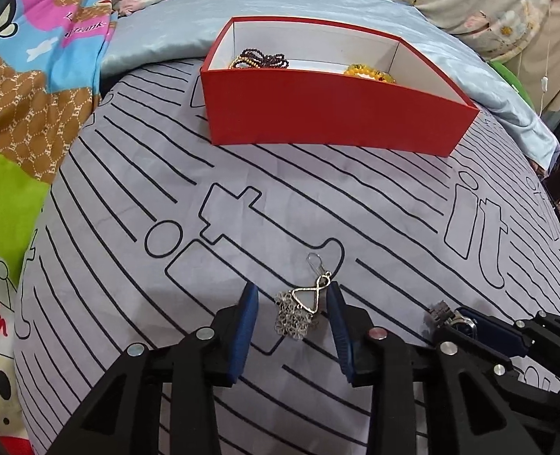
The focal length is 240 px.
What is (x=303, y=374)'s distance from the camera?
0.109 meters

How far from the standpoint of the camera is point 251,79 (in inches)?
5.07

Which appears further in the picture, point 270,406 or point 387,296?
point 387,296

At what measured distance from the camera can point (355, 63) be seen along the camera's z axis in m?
0.268

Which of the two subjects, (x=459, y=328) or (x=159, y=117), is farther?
(x=159, y=117)

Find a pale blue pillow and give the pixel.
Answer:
[166,30]

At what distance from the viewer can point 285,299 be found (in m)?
0.126

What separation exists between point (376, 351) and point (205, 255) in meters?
0.104

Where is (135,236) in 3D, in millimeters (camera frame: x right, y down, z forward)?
(-94, 6, 136)

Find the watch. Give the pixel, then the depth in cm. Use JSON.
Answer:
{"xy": [453, 319], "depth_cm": 10.9}

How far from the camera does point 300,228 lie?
147mm

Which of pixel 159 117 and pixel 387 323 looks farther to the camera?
pixel 159 117

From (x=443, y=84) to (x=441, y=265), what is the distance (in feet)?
0.624

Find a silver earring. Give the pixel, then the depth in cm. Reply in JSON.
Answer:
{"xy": [301, 310], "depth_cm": 12.4}

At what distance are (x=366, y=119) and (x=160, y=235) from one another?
16.6cm

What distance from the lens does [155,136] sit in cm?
18.0

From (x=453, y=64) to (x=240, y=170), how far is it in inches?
19.84

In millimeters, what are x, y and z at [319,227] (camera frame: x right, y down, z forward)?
(24, 0, 148)

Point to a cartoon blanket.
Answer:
(37, 69)

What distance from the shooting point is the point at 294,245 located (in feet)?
0.465

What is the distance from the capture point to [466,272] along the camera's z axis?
0.138 metres
